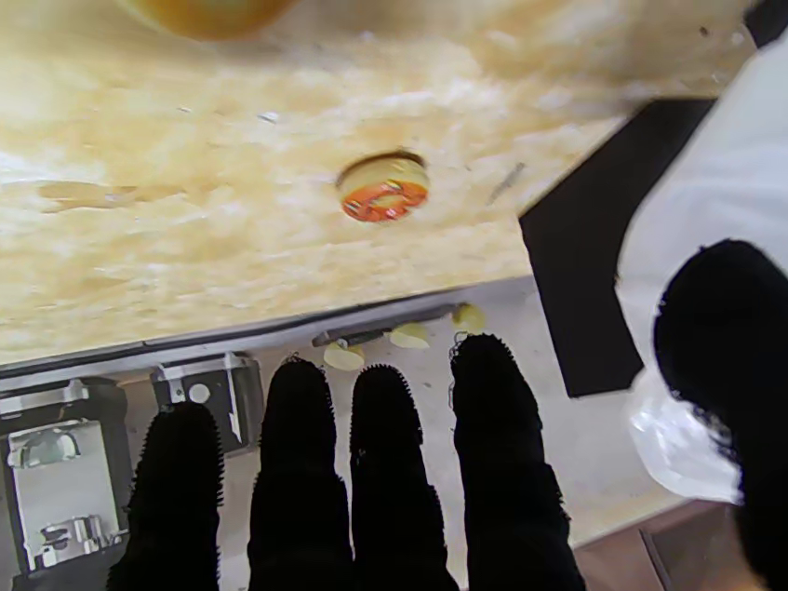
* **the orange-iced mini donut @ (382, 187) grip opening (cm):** 4.8
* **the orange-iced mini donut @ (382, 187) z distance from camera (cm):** 25.7
